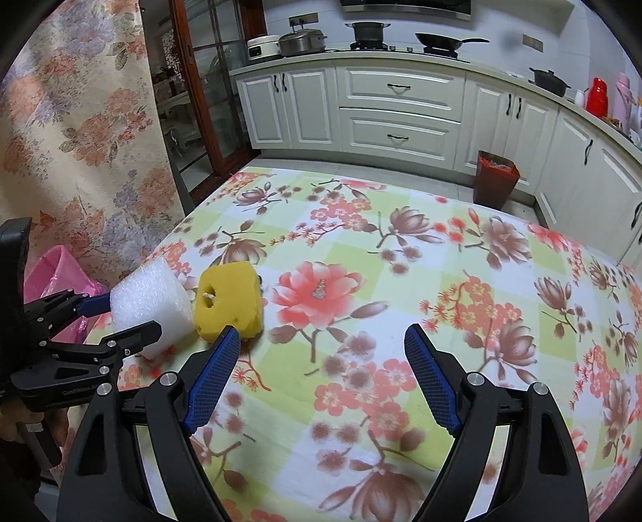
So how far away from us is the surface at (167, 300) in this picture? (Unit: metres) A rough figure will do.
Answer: about 0.17 m
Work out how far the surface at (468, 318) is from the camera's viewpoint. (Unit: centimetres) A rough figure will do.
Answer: about 18 cm
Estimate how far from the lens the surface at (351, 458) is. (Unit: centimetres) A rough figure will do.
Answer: about 13 cm
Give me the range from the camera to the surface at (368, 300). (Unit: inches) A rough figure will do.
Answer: about 8 in
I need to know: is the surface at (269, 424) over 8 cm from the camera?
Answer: yes
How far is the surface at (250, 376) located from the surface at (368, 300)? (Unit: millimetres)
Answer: about 115 mm
